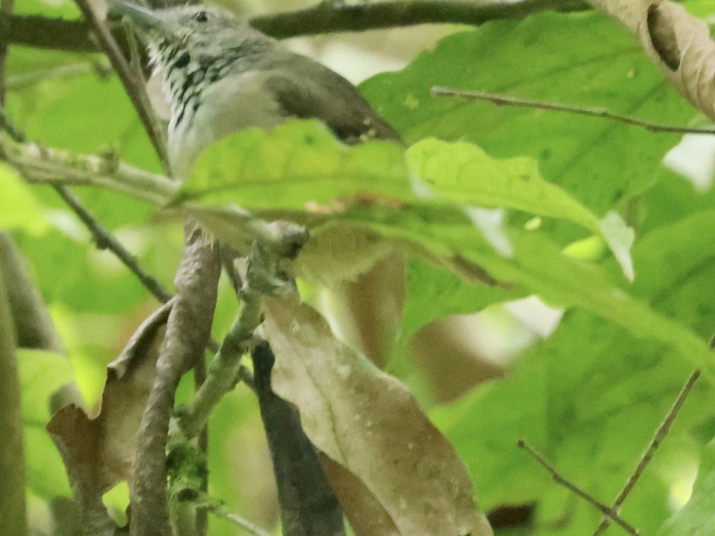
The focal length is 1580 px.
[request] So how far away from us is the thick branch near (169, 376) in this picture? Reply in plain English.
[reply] Roughly 44.6 cm.
